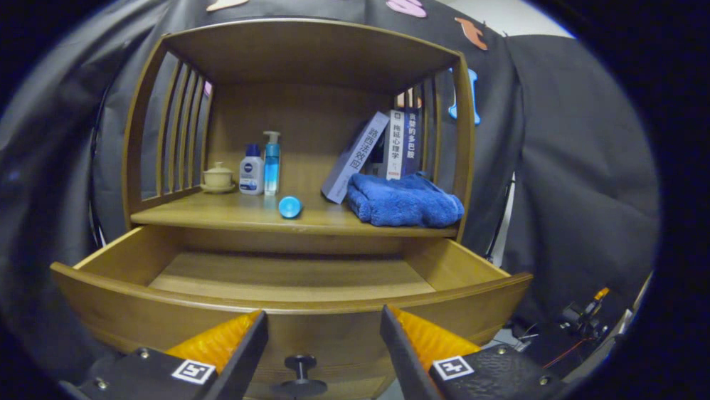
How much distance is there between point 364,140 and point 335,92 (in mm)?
268

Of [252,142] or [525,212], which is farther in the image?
[525,212]

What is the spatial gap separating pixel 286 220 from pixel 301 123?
16.88 inches

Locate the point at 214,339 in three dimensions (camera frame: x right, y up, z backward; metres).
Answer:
(-0.069, -0.079, -0.080)

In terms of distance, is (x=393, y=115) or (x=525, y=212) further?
(x=525, y=212)

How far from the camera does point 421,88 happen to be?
0.496 m

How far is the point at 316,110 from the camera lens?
2.083ft

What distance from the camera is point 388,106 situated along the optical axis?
0.685m

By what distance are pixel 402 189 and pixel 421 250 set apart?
0.150 meters

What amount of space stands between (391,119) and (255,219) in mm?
393

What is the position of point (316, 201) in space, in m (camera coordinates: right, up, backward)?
(-0.087, -0.002, -0.530)

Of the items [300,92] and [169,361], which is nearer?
[169,361]

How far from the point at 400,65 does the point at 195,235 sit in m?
0.618

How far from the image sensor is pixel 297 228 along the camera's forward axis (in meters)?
0.308

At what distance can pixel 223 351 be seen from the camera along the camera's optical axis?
72mm

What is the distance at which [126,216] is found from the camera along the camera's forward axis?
222 mm

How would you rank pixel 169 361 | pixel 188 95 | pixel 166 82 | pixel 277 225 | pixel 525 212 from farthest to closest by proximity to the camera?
pixel 525 212 > pixel 166 82 > pixel 188 95 > pixel 277 225 > pixel 169 361

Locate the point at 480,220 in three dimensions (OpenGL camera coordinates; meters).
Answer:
(0.559, -0.089, -0.924)

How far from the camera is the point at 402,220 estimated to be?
0.343 m

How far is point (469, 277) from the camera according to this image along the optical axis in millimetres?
300

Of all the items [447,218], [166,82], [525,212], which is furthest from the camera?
[525,212]

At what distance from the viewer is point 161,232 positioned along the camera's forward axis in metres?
0.295

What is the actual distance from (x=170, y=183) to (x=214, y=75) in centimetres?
36.7
